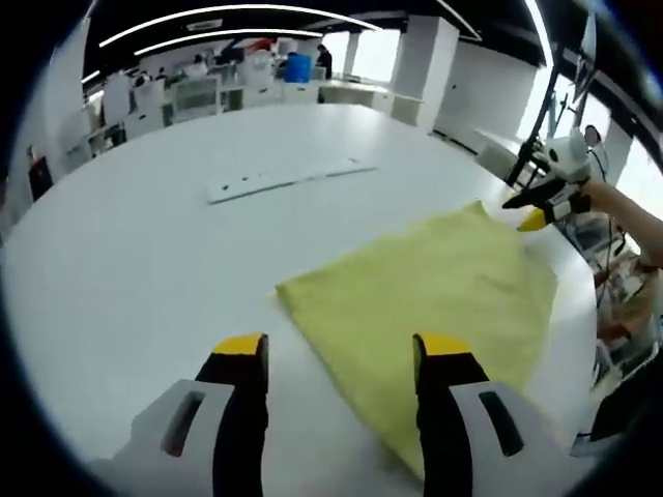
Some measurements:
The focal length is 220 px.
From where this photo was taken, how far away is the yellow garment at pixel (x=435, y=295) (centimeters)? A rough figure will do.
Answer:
20
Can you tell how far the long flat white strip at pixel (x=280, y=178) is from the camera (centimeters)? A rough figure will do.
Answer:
31
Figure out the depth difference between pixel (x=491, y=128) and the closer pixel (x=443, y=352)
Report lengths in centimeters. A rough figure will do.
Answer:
315
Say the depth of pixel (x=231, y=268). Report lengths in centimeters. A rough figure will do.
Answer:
19
